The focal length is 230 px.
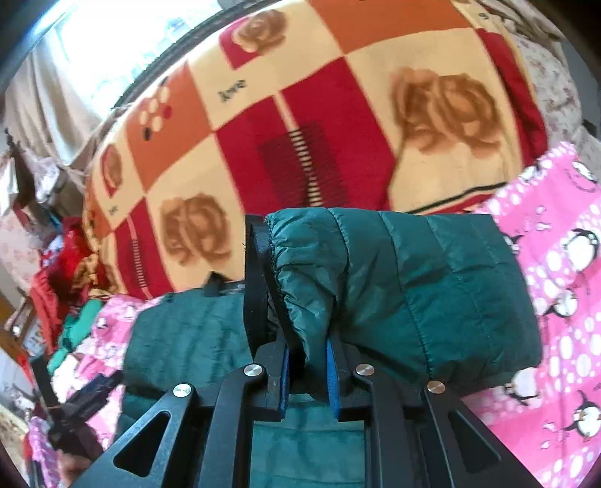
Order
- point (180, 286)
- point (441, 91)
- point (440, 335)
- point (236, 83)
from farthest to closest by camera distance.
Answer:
point (180, 286), point (236, 83), point (441, 91), point (440, 335)

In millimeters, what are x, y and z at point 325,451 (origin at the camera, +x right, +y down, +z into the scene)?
(21, 168, 159)

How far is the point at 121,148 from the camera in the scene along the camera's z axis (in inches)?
17.47

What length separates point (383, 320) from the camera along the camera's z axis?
12.0 cm

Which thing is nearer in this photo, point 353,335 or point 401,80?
point 353,335

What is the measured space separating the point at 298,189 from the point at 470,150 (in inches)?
11.53

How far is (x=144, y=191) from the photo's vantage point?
47.5 centimetres

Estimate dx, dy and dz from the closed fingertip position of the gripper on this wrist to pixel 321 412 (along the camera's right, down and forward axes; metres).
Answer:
(0.017, 0.104, 0.059)

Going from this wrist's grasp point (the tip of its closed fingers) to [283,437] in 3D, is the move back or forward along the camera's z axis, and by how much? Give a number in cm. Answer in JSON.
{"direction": "forward", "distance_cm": 5.4}

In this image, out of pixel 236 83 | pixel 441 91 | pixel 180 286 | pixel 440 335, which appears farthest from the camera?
pixel 180 286

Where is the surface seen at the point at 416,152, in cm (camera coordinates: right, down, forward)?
(17.6, -17.3, 29.8)

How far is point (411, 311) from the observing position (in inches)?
4.82

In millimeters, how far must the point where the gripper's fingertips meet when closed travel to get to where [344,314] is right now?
26

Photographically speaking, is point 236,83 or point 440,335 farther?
point 236,83

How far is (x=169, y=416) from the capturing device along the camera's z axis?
0.053 m

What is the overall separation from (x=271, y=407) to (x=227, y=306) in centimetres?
26.6

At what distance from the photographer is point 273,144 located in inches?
13.84

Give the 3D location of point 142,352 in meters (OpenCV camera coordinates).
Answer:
(-0.271, 0.150, 0.306)

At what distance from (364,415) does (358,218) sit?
4.30 inches

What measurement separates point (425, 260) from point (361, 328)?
59 millimetres

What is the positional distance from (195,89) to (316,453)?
23.91 inches

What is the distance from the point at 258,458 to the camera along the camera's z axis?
0.168 metres

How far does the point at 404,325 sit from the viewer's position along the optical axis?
0.119 meters

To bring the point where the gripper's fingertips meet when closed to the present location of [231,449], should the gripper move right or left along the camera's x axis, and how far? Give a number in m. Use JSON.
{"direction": "left", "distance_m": 0.019}

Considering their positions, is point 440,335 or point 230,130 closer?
point 440,335

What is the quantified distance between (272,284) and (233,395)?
0.058 metres

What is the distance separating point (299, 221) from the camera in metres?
0.129
